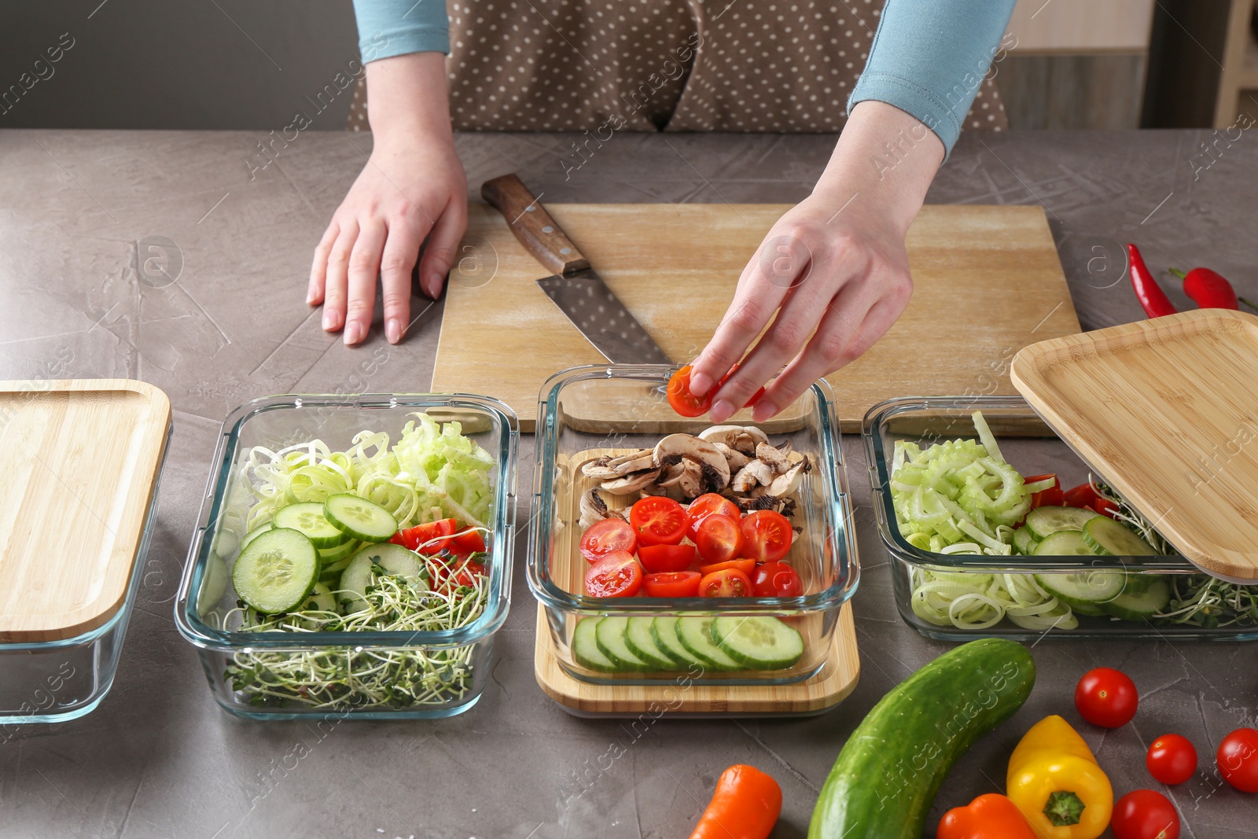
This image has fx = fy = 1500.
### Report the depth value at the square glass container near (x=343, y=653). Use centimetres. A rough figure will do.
The depth is 69 centimetres.

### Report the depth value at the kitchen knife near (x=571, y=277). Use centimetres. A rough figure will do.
The depth is 99 centimetres.

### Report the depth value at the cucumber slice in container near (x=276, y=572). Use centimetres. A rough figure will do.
The depth is 72 centimetres.

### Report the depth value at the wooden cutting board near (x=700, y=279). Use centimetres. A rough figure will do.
The depth is 99 centimetres.

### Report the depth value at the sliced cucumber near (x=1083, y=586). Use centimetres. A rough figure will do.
The depth is 74 centimetres.

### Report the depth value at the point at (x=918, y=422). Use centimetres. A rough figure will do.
The depth is 82 centimetres.

